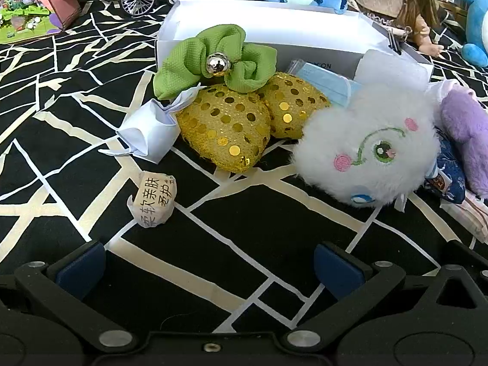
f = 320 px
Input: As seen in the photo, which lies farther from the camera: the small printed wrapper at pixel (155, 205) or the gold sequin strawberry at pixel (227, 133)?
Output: gold sequin strawberry
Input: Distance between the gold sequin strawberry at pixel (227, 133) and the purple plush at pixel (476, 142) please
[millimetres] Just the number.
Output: 163
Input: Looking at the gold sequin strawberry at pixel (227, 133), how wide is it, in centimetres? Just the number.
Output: 5.7
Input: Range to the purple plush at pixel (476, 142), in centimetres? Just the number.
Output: 15.3
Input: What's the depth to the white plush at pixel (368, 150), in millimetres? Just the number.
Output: 157
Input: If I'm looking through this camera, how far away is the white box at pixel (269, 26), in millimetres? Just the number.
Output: 420
